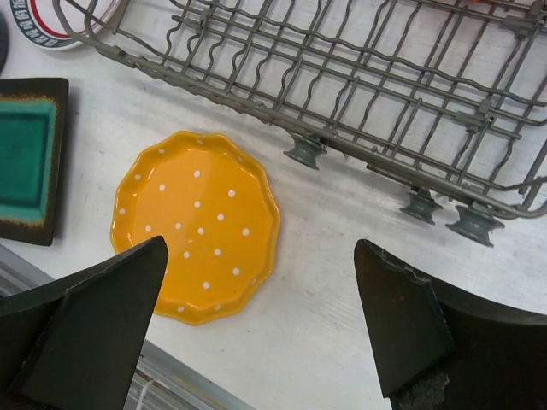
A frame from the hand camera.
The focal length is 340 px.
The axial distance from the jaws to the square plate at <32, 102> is 293 millimetres.
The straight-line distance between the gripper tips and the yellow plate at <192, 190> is 225 millimetres.
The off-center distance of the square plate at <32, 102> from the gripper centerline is 306 millimetres to the left.
